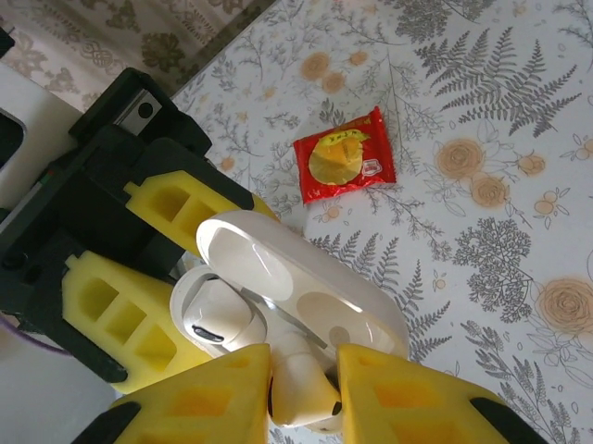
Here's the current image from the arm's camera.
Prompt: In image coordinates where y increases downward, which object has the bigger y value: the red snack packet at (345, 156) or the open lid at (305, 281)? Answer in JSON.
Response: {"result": "the open lid"}

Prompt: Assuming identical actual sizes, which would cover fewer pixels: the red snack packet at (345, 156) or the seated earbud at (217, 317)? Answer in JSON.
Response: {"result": "the red snack packet"}

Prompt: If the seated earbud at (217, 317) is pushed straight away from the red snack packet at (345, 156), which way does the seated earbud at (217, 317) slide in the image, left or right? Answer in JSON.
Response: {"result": "left"}

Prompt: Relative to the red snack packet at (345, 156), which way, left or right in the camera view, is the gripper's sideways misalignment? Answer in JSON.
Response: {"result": "left"}

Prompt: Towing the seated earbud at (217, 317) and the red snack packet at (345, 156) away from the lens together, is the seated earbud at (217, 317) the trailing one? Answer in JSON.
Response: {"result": "yes"}

